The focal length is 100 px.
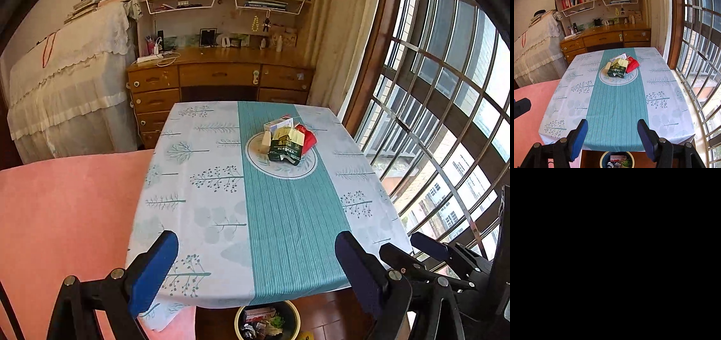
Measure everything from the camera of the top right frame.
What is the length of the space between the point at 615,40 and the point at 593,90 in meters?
0.879

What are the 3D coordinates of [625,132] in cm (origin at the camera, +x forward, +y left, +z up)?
(28.7, -2.8, -15.4)

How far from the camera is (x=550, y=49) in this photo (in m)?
1.029

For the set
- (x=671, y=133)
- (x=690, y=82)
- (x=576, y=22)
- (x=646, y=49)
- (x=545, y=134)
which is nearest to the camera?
(x=671, y=133)

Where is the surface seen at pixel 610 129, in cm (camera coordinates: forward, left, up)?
(29.8, 2.2, -14.9)

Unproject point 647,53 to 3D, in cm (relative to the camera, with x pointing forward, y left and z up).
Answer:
(64.1, -20.7, 22.2)

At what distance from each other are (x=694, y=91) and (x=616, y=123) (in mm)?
817

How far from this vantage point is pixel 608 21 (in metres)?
1.285

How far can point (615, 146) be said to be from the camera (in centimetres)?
26.1

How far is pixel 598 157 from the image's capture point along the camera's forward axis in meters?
0.701

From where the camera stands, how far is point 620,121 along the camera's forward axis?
31.6 cm

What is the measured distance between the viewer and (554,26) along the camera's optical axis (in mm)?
988

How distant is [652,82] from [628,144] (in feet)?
0.951

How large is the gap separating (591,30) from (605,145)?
4.399 ft

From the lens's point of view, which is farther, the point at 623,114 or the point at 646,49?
the point at 646,49

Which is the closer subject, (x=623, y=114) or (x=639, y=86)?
(x=623, y=114)

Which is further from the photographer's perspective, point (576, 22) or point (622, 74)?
point (576, 22)

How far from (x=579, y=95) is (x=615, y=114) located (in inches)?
7.88

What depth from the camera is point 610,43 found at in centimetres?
113.4

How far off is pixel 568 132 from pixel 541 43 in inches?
54.91

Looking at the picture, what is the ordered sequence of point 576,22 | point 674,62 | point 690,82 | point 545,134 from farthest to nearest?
point 576,22 > point 674,62 > point 690,82 > point 545,134

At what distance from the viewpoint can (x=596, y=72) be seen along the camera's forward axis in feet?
1.738

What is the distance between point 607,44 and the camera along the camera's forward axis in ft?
3.748
